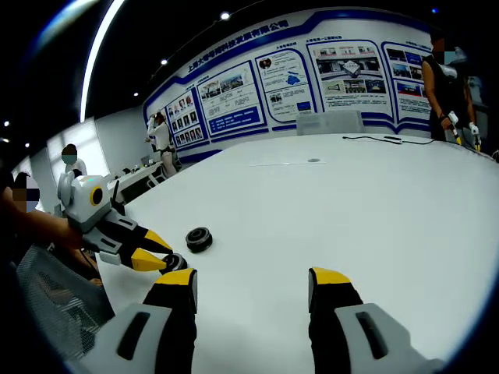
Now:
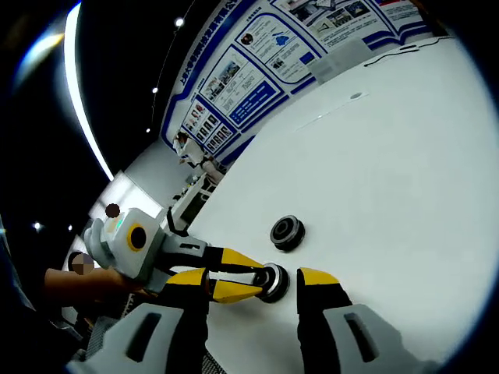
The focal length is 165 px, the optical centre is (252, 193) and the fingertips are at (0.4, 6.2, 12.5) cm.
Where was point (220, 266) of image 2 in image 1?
[143, 240]
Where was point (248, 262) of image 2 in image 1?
[163, 245]
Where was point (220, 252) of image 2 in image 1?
[145, 231]
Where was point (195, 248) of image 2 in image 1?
[129, 224]
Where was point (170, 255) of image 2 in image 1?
[109, 223]
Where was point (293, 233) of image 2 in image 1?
[202, 240]
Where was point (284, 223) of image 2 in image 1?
[199, 231]
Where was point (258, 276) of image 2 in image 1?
[167, 258]
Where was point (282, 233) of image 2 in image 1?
[195, 237]
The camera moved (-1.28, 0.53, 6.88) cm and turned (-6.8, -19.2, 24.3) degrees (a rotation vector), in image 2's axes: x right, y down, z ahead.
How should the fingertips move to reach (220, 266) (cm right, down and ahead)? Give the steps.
In image 1: (143, 240)
Lens distortion: too large to triangulate
Estimated depth ≈ 16.4 cm
Right of the camera ≈ -3.5 cm
Down from the camera ≈ 7.9 cm
Offset = (right, down, depth) − fingertips = (-3.5, 7.9, 16.4) − (0.4, 6.2, 12.5) = (-3.9, 1.7, 3.9) cm
Would closing now pinch that exact spot? no
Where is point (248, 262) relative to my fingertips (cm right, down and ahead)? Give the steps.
In image 1: (163, 245)
Lens distortion: too large to triangulate
Estimated depth ≈ 16.6 cm
Right of the camera ≈ -0.5 cm
Down from the camera ≈ 7.4 cm
Offset = (right, down, depth) − fingertips = (-0.5, 7.4, 16.6) − (0.4, 6.2, 12.5) = (-0.9, 1.2, 4.1) cm
Would closing now pinch that exact spot? no
